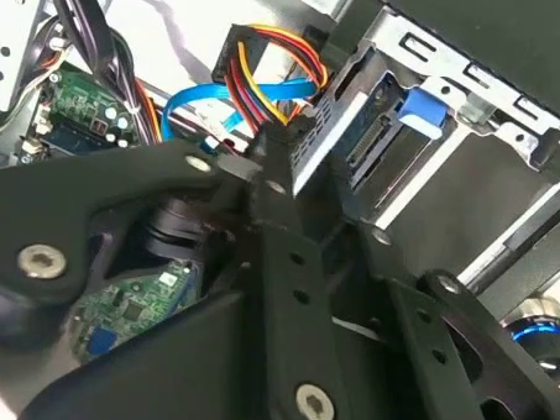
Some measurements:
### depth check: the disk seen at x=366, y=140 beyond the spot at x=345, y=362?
Yep

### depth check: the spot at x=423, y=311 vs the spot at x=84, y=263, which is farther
The spot at x=423, y=311

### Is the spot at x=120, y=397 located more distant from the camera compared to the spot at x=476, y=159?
Nope

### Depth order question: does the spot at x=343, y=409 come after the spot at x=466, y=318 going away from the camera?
Nope

